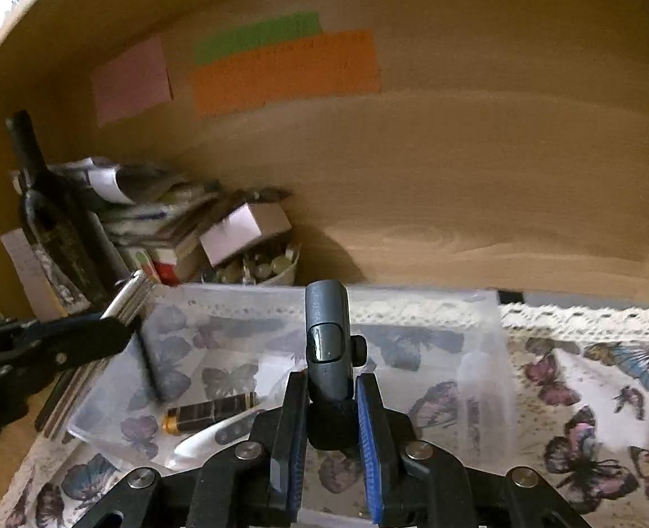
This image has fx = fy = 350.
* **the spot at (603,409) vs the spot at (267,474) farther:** the spot at (603,409)
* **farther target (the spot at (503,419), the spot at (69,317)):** the spot at (503,419)
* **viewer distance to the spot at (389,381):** 25.3 centimetres
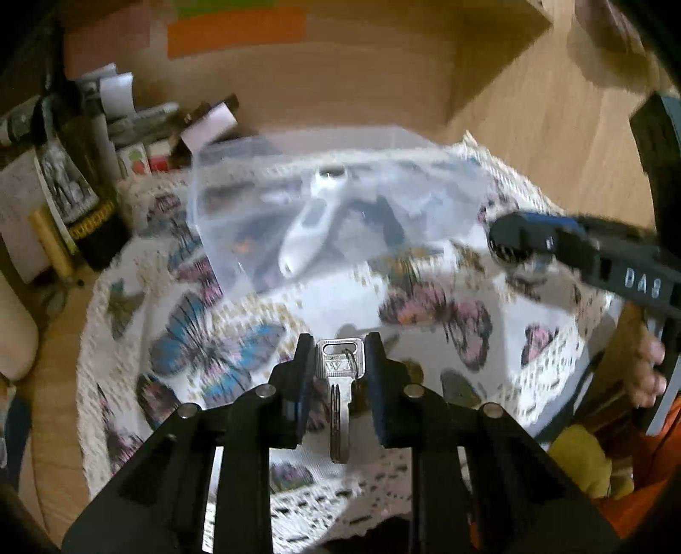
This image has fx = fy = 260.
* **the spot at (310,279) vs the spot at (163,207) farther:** the spot at (163,207)
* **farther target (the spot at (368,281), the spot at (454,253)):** the spot at (454,253)
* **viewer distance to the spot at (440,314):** 18.6 centimetres
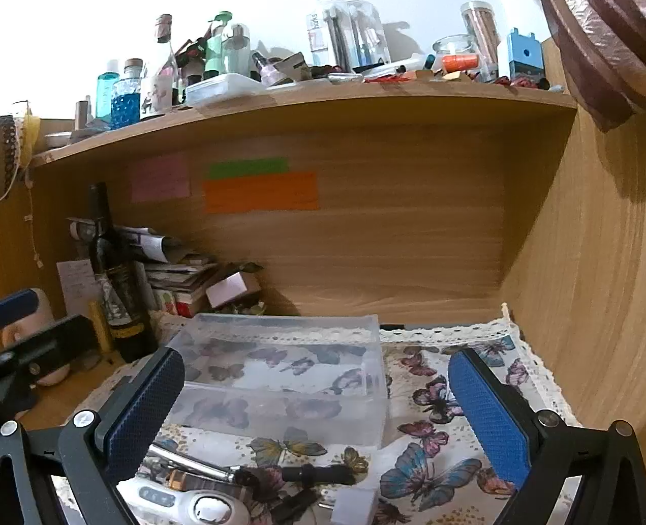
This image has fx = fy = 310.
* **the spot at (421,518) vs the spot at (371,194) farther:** the spot at (371,194)
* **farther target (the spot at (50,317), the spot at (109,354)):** the spot at (109,354)
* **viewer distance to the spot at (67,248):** 44.2 centimetres
